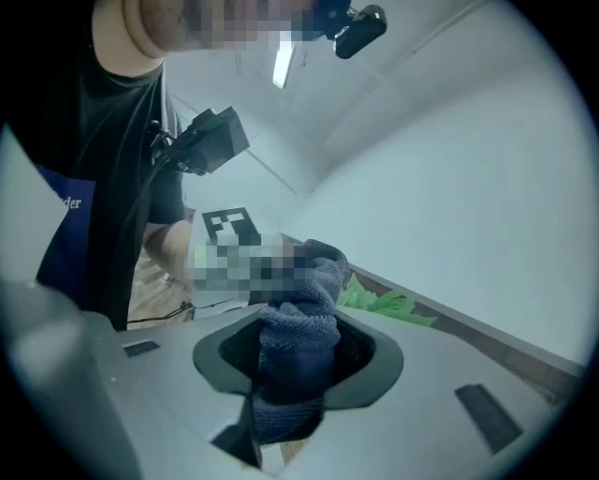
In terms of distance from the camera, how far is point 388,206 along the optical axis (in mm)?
532

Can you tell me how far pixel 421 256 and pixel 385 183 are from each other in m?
0.539

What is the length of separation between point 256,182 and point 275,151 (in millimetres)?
650

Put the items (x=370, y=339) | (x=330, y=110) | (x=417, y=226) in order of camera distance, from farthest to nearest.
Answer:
(x=330, y=110), (x=417, y=226), (x=370, y=339)

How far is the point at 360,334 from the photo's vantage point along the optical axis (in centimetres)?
6.5

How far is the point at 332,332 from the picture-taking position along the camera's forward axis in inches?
2.92

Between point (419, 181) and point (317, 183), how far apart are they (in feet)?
6.913

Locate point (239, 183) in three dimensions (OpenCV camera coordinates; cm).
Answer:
(-95.9, -87.0, 213.6)

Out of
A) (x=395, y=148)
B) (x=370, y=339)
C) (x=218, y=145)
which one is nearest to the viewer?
(x=370, y=339)

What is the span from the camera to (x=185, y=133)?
0.125 meters

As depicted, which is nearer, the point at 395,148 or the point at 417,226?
the point at 417,226

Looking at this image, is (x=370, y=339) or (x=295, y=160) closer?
(x=370, y=339)

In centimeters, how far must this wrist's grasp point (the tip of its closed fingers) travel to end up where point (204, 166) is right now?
24.9

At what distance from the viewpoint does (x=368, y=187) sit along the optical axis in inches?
31.76

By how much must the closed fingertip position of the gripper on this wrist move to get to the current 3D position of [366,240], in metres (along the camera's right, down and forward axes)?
(0.277, -0.037, 0.418)

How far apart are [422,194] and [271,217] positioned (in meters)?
2.133

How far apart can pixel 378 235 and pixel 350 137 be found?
215.7 cm

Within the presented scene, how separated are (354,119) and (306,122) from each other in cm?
103.4

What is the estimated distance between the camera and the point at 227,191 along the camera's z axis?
2.118 meters

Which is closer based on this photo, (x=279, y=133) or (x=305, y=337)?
(x=305, y=337)

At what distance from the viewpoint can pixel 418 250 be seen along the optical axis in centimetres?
30.5

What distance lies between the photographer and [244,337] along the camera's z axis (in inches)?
2.71

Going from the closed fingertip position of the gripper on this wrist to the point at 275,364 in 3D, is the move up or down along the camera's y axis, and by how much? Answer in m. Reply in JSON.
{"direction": "down", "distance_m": 0.027}

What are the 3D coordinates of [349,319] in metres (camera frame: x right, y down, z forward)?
(0.032, 0.051, 0.077)

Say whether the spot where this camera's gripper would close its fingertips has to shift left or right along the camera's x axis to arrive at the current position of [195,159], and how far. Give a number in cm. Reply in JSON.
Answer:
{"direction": "left", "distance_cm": 15.3}

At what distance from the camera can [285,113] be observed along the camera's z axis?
7.000 ft

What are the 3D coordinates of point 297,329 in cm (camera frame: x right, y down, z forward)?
(0.0, 5.3, 7.2)
